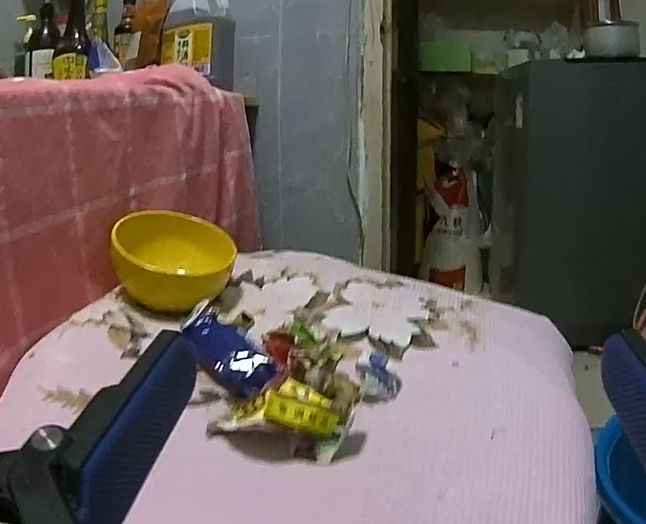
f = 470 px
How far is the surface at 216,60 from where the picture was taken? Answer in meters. It's about 0.74 meters away.
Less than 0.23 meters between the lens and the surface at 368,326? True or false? false
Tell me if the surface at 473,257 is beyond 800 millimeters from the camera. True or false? true
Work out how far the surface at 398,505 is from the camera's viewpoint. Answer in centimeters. Around 25 centimeters.
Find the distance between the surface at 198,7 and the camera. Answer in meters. Roughly 0.73 meters from the viewpoint.
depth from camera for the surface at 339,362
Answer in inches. That's 16 inches.
